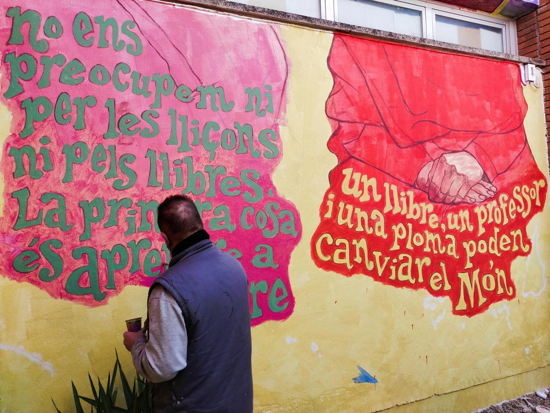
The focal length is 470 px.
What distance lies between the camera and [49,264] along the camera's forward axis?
281cm

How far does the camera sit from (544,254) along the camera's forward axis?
4.76 m

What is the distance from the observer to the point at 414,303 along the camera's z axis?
158 inches

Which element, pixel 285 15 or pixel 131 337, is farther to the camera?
pixel 285 15

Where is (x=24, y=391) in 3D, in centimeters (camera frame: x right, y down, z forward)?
(-146, 107, 272)

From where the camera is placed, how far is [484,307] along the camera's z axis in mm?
4367

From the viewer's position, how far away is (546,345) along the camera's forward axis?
4.69 m

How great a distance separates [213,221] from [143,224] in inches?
19.1

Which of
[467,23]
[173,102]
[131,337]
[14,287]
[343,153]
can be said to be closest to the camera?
[131,337]

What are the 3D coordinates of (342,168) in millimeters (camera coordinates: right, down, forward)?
(550, -311, 3803)

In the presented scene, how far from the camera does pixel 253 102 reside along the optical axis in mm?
3480

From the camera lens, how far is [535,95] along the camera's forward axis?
4.82m

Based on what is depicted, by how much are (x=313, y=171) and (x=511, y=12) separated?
11.1 ft

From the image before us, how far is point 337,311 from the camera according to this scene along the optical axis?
3678mm

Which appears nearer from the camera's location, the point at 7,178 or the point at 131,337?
the point at 131,337

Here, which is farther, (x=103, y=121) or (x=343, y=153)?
(x=343, y=153)

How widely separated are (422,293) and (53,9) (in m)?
3.52

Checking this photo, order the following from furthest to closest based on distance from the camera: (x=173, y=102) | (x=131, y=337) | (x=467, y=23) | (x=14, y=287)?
(x=467, y=23) > (x=173, y=102) > (x=14, y=287) > (x=131, y=337)

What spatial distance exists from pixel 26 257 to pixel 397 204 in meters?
2.84

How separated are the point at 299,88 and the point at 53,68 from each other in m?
1.74

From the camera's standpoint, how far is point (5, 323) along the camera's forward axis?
8.84ft

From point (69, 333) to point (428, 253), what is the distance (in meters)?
2.94

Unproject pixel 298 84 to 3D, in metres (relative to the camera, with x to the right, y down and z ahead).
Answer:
(0.18, -0.95, 3.66)
